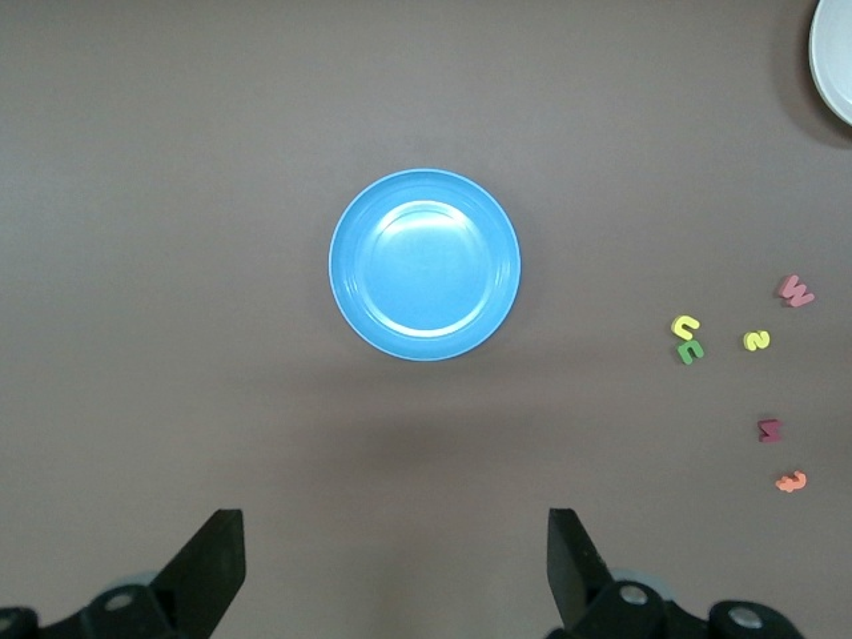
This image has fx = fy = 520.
The blue plate — depth? Measure in cm. 54.7 centimetres
Width of the blue plate please. Measure in cm. 19.7 centimetres
